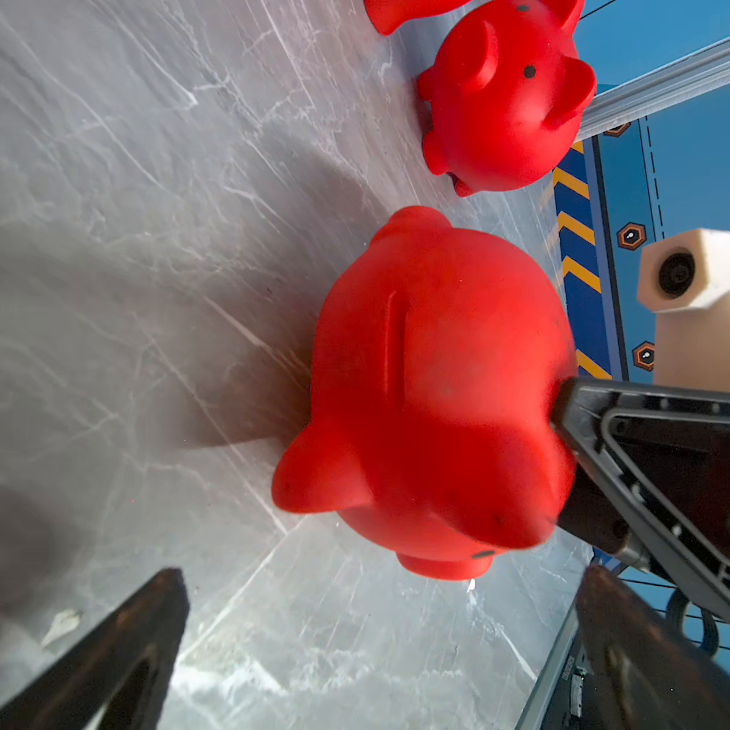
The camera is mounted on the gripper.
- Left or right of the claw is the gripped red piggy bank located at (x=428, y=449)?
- right
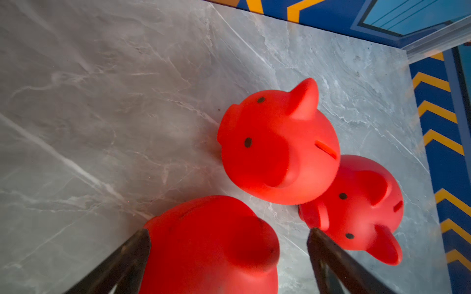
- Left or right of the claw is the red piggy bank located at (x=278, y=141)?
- right
